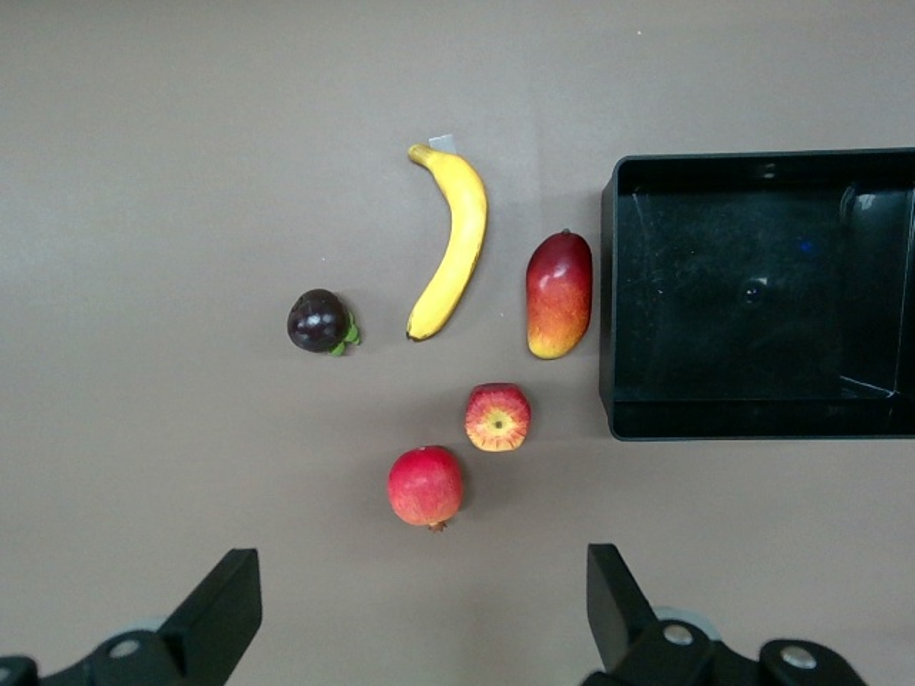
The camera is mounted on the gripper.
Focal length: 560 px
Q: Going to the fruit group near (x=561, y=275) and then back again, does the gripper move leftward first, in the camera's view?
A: no
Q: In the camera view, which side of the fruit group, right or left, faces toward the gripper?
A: left
